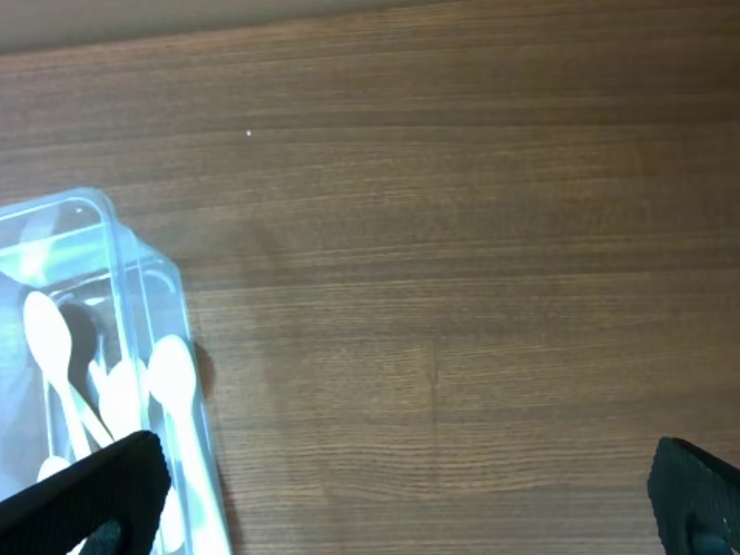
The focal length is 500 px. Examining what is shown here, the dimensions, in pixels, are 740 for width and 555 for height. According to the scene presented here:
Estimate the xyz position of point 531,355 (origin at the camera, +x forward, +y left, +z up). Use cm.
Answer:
(33.6, -11.1, -5.3)

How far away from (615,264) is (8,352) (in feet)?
1.46

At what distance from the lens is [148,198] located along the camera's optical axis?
0.40 m

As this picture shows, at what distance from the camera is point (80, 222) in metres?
0.32

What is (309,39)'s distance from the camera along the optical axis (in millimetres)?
424

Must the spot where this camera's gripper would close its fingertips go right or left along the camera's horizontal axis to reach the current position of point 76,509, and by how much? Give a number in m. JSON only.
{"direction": "left", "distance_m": 0.048}

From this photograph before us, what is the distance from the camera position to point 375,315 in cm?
35.6

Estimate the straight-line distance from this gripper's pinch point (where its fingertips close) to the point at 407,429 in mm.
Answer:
249

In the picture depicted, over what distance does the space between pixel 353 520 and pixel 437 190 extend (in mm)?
236

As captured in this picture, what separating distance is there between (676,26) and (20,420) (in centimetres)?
58.2

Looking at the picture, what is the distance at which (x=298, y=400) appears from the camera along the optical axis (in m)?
0.35

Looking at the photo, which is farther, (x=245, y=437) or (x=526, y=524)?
(x=245, y=437)

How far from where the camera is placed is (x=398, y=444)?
1.088 ft

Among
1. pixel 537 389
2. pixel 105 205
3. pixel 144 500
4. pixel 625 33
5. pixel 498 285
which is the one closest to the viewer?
pixel 144 500

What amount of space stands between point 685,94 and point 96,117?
1.562ft

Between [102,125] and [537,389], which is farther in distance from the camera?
[102,125]

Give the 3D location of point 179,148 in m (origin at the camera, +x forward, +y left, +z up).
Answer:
(0.411, 0.151, 0.103)

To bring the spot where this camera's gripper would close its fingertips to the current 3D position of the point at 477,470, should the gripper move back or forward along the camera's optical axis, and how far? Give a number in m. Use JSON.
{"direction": "forward", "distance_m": 0.226}

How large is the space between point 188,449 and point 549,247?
0.942 feet

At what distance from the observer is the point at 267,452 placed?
341 mm

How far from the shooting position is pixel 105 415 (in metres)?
0.36

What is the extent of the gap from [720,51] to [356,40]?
0.29m

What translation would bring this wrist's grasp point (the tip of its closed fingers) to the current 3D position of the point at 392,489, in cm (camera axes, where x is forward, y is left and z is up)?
(23.0, -0.8, -10.4)

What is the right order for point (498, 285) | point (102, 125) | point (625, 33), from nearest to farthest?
point (498, 285) < point (625, 33) < point (102, 125)

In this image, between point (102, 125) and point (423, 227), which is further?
point (102, 125)

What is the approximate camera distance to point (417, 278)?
1.179 feet

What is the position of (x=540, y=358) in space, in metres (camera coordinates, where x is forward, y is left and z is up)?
(0.334, -0.117, -0.055)
